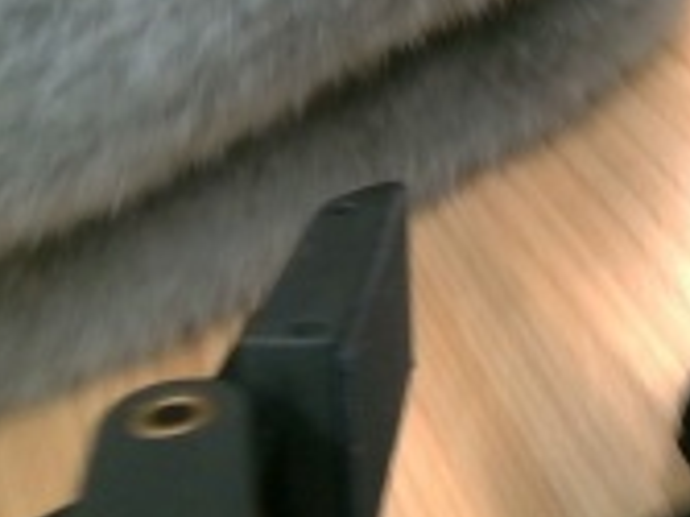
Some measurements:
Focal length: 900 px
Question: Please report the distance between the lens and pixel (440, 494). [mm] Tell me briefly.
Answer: The depth of pixel (440, 494) is 129mm.

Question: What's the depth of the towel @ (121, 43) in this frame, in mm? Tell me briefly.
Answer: The towel @ (121, 43) sits 118mm from the camera.

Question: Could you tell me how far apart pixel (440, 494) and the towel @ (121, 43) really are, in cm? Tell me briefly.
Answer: Taking depth into account, pixel (440, 494) and the towel @ (121, 43) are 7.4cm apart.

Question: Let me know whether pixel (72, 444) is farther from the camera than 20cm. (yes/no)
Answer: No

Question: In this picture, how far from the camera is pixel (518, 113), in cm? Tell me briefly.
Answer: The camera sees pixel (518, 113) at a depth of 14.8cm.

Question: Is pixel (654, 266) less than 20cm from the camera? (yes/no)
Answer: Yes

